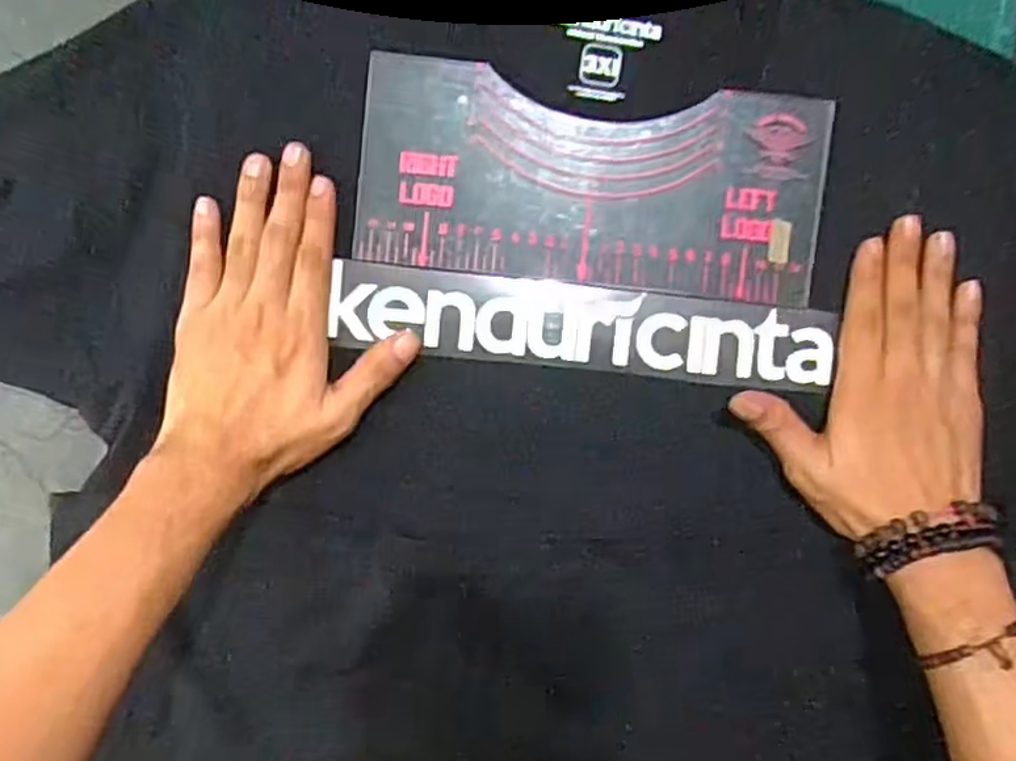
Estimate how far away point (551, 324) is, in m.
0.448
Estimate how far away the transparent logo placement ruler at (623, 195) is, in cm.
43.9
